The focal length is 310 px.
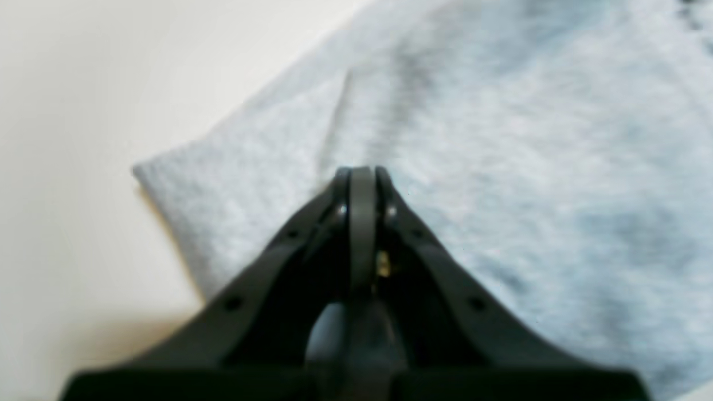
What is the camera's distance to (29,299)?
0.149 metres

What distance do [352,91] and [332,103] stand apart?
1.1 centimetres

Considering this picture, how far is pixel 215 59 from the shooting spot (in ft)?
0.478

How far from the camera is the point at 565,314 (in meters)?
0.134

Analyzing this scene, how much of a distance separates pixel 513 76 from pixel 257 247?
0.142 metres

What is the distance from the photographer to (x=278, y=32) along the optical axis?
0.145 meters

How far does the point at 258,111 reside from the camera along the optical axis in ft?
0.488

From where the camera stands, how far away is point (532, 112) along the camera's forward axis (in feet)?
0.469

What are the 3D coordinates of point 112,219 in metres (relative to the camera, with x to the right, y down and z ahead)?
(-0.118, 0.009, 0.150)

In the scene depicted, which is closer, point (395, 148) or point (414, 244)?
point (414, 244)

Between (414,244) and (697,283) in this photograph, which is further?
(697,283)

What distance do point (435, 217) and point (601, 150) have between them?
81 millimetres

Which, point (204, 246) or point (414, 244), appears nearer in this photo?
point (414, 244)

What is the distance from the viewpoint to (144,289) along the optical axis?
0.150 m

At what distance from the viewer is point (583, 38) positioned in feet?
0.458

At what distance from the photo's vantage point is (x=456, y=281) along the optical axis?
7.0 cm

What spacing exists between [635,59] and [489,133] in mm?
73

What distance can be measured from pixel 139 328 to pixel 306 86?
142mm

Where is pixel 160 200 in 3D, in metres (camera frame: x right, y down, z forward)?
(-0.093, 0.000, 0.149)

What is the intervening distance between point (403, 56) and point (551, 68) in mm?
69

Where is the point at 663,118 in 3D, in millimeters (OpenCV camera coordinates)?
(135, -36, 134)
